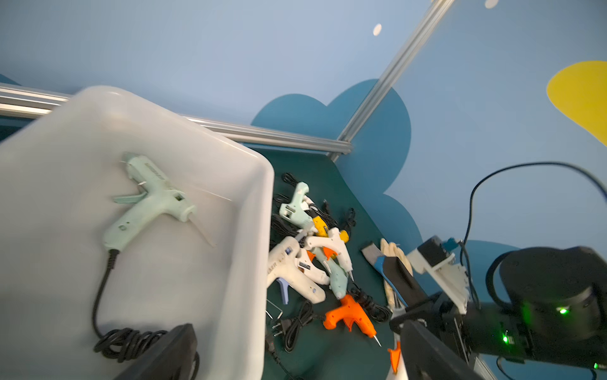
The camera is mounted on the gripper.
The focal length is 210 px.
In a list sorted by increasing x-coordinate, would an object exactly at the image centre come after or before the mint glue gun at (x=161, y=198)?
a: before b: after
b
A gripper sweeps horizontally across the image from the right edge to the left edge. Which does it pass first, the mint glue gun at (x=161, y=198) or the white glue gun at (x=281, y=257)?
a: the mint glue gun b: the white glue gun
b
